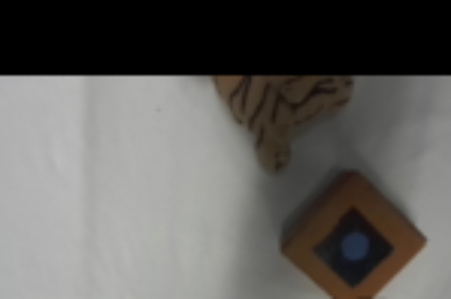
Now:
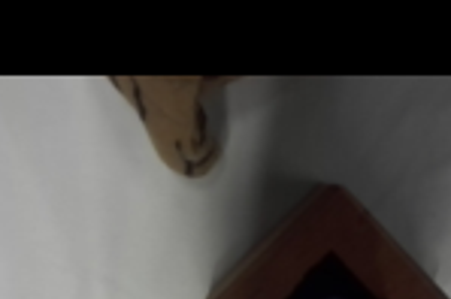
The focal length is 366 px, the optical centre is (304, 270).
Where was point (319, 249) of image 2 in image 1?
[346, 205]
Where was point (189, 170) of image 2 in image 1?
[277, 167]
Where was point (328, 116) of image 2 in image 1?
[346, 131]
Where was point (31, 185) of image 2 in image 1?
[181, 180]
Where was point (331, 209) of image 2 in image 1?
[352, 184]
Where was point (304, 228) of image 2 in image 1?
[337, 194]
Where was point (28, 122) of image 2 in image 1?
[181, 144]
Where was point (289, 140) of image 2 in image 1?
[324, 146]
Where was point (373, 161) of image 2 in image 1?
[374, 156]
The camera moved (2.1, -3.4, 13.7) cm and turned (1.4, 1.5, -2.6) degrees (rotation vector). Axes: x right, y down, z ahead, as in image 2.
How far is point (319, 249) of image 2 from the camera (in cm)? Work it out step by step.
Match in image 1: (346, 205)
Lens distortion: small
Corrected for the turn = (346, 205) rotated by (-1.4, -1.5, 2.6) degrees = (339, 216)
Parallax in y = 216 − 249 = -33 px
Pixels from centre = 216 − 270 = -54 px
Depth = (focal length × move down − pixels from centre × move ahead) ÷ parallax = (366 × (-3.4) − (-54) × 13.7) ÷ (-33) = (-1244.4 − (-739.8)) ÷ (-33) = -504.6 ÷ (-33) = 15.3 cm
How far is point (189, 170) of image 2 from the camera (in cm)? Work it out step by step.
Match in image 1: (277, 167)
Lens distortion: small
Corrected for the turn = (277, 167) rotated by (-1.4, -1.5, 2.6) degrees = (272, 175)
Parallax in x = 272 − 189 = 83 px
Pixels from centre = 272 − 304 = -32 px
Depth = (focal length × move right − pixels from centre × move ahead) ÷ parallax = (366 × 2.1 − (-32) × 13.7) ÷ 83 = (768.6 − (-438.4)) ÷ 83 = 1207 ÷ 83 = 14.5 cm
